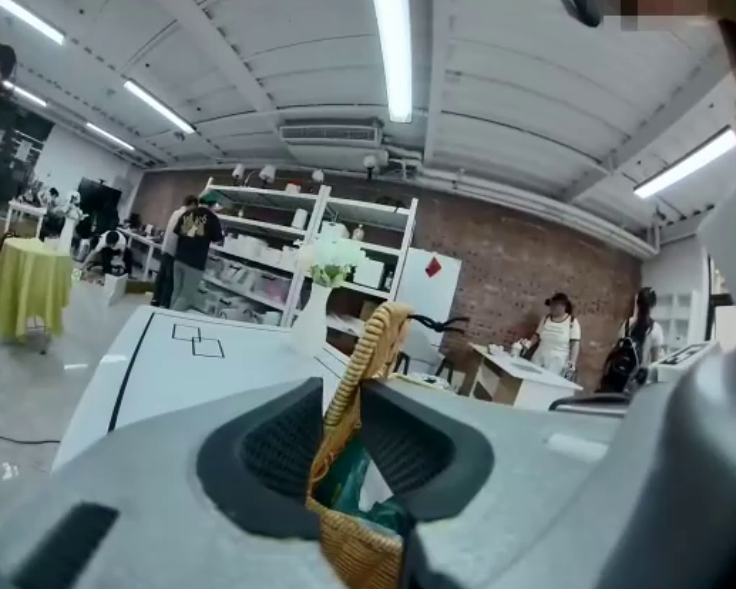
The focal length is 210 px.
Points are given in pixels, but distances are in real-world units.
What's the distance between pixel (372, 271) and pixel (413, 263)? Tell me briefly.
The 3D distance between pixel (372, 271) and pixel (413, 263) comes to 0.404m.
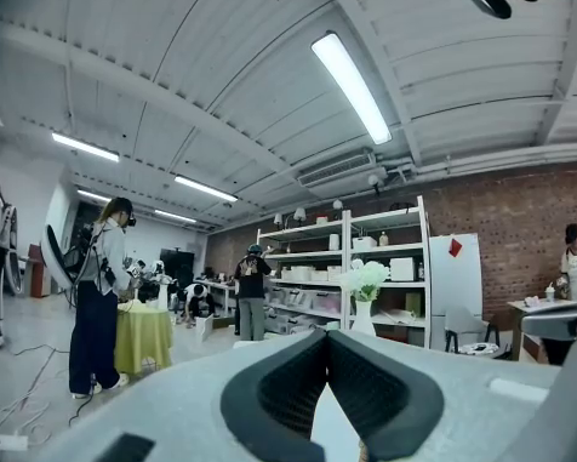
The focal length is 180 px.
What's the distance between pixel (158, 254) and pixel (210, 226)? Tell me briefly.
The 3D distance between pixel (158, 254) and pixel (210, 226) comes to 1.872m.
